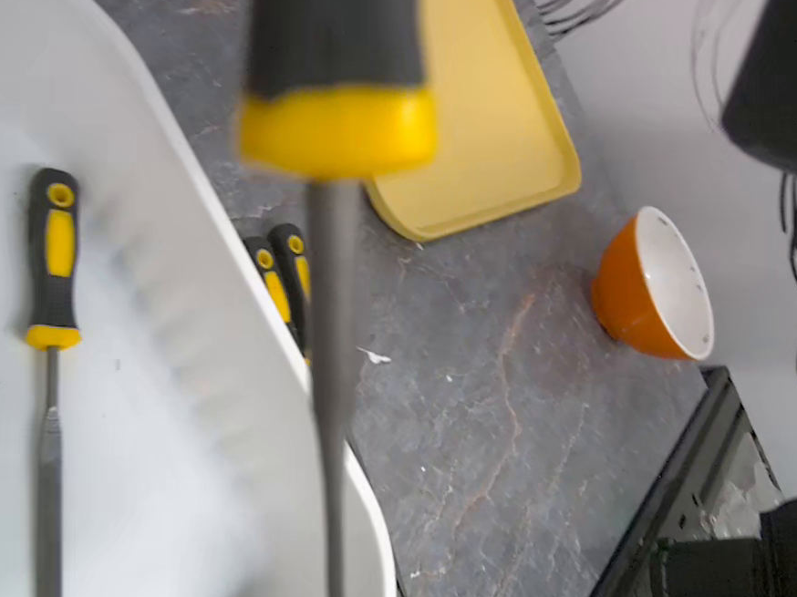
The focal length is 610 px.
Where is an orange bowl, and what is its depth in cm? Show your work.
Location: (647, 290)
Opposite edges: (619, 233), (682, 359)
Span in the image = √((682 - 619)² + (359 - 233)²) = 141 px
Actual span ≈ 10.0 cm
Distance = focal length × actual span / span in the image = 610 × 10.0 / 141 = 43.3 cm
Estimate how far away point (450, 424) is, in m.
0.344
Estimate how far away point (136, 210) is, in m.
0.211
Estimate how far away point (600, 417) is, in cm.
45.4
